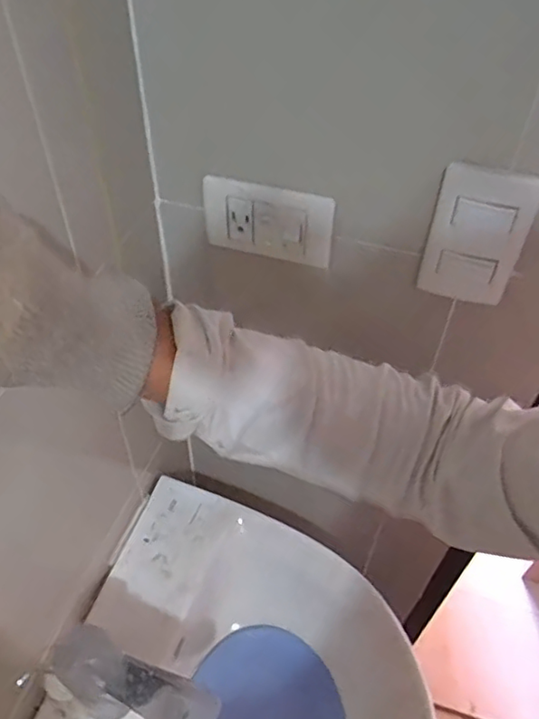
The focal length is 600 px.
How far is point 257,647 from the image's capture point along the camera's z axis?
664 mm

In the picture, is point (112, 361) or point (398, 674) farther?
point (398, 674)

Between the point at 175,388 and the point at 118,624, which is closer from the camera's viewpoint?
the point at 175,388

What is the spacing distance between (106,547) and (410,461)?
443mm

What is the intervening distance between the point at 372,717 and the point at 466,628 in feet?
2.971

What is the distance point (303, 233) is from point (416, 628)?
61.0cm

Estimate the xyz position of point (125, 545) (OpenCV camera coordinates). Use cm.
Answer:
(-16.8, 21.7, 68.7)

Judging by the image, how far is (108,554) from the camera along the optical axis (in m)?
0.680

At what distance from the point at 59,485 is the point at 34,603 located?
0.130 metres

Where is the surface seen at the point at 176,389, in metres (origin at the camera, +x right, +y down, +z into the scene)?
(-0.049, 0.016, 0.314)

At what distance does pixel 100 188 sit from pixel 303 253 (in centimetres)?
17.7

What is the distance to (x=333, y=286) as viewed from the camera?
547 millimetres

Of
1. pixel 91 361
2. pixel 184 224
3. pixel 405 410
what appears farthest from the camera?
pixel 184 224

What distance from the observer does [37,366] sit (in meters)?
0.275

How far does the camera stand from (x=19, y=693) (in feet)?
1.836

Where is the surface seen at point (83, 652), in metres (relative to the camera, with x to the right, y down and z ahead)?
(-0.151, 0.239, 0.476)

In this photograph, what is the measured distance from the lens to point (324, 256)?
20.66 inches

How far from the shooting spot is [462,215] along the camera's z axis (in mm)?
452

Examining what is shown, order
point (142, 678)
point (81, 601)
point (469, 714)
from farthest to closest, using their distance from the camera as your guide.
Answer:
point (469, 714)
point (81, 601)
point (142, 678)

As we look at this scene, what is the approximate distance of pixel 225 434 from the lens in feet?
1.093

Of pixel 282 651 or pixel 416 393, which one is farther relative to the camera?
pixel 282 651

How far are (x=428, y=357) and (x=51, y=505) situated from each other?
1.447 ft

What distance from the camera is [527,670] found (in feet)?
4.412
